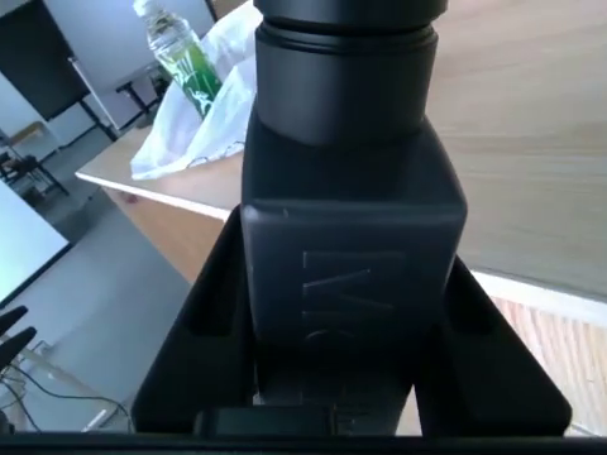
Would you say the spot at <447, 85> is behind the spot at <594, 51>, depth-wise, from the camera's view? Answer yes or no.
yes
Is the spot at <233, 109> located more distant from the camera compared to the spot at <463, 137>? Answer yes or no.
yes
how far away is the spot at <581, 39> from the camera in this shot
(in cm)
37.2
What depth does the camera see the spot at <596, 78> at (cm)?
31.8
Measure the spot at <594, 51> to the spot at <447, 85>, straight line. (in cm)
12.3
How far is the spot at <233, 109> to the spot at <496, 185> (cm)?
33.2
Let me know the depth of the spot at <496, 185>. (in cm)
28.1
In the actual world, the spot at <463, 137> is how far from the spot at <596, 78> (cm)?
10.3
